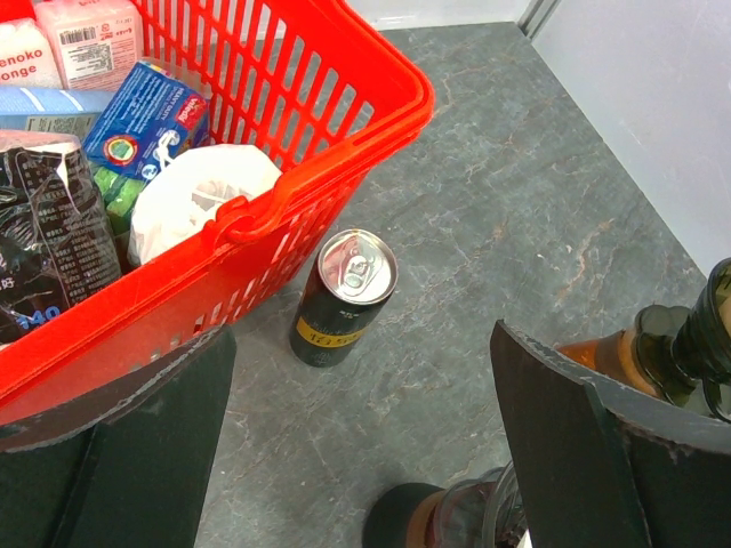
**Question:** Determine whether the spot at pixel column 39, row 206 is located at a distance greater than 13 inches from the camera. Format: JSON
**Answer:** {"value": false}

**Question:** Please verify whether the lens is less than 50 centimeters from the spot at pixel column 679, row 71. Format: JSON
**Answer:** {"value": false}

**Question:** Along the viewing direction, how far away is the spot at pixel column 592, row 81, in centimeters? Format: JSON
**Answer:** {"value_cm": 75.9}

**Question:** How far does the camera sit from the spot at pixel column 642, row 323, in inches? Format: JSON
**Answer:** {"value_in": 15.4}

